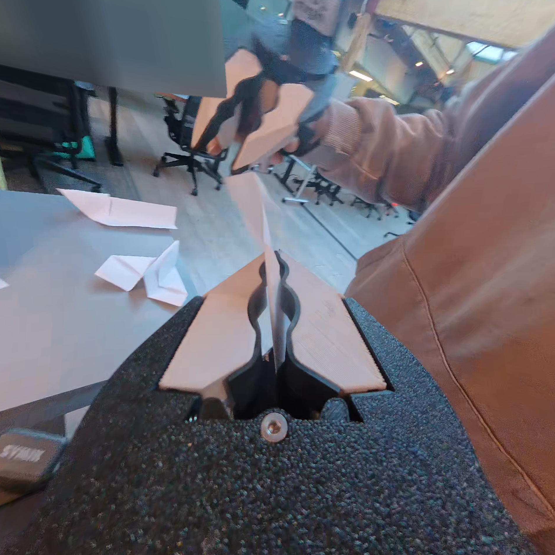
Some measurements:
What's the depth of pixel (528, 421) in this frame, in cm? Roughly 15.9cm.
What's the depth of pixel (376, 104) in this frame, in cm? Roughly 30.1cm.
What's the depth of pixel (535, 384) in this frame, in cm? Roughly 15.7cm.
